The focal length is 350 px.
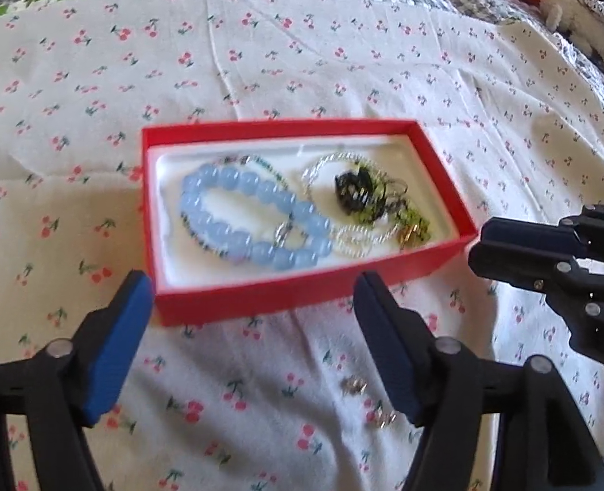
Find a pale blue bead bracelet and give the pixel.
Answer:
(248,221)

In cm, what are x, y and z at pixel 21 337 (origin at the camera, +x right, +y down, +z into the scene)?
(-14.3, 5.7, 13.9)

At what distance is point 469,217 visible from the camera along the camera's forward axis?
0.194 m

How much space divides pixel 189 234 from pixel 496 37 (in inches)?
19.65

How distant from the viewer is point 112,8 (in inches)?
8.86

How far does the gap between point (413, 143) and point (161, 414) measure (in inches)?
8.86

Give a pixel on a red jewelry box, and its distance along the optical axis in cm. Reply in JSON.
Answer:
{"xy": [294, 285], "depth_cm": 16.0}

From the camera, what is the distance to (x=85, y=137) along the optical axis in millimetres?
196

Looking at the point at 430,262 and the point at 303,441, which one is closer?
the point at 303,441

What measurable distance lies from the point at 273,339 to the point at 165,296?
0.075 m

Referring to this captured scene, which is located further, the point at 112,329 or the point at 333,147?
the point at 333,147

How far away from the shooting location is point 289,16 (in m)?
0.296

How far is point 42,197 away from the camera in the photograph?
0.562 feet

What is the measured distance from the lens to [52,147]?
0.184 metres

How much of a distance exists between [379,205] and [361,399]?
0.364 feet

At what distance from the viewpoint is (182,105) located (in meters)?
0.228

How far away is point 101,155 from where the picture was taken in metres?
0.200

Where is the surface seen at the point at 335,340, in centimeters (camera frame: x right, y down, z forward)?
(2.0, 5.4, 19.7)

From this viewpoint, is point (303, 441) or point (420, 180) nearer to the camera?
point (303, 441)
